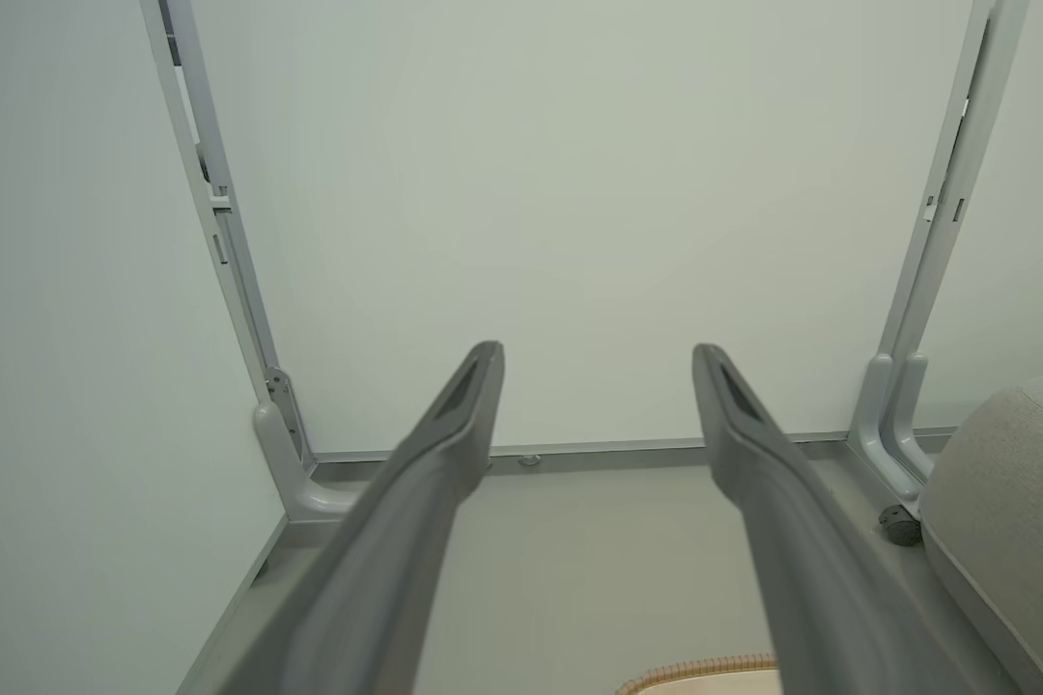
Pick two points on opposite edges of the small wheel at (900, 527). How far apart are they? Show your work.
True size ≈ 6.8 cm
Edges: (883, 510), (917, 543)
Size in the image = √((917 - 883)² + (543 - 510)²) = 47 px
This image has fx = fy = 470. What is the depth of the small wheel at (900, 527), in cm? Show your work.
Depth = focal length × true size / size in the image = 470 × 6.8 / 47 = 68.0 cm
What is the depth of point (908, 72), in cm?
60.0
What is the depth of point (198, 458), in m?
0.478
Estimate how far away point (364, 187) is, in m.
0.596
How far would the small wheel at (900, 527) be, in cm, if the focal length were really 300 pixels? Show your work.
Depth = focal length × true size / size in the image = 300 × 6.8 / 47 = 43.4 cm
